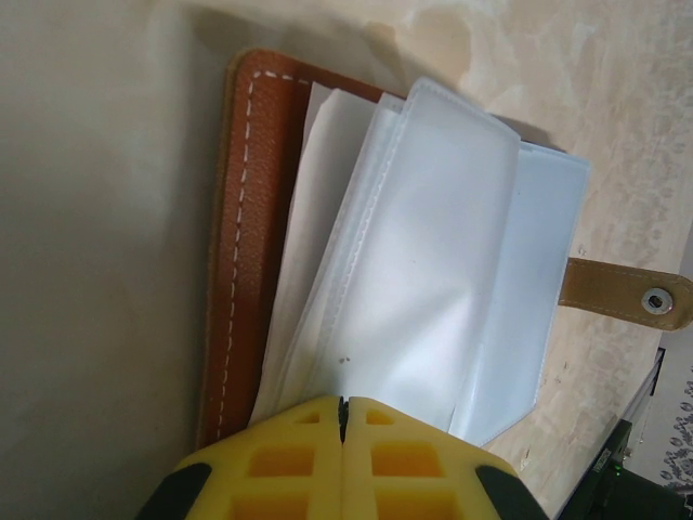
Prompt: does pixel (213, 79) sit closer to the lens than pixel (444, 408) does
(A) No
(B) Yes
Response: (B)

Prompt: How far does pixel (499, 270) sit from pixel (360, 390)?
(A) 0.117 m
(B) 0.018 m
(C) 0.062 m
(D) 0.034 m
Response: (C)

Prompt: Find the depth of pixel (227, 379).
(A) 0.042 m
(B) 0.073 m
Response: (B)

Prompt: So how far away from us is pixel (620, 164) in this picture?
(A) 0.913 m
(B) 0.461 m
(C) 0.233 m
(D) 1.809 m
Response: (C)

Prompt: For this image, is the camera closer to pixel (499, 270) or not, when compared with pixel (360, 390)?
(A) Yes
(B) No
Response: (B)

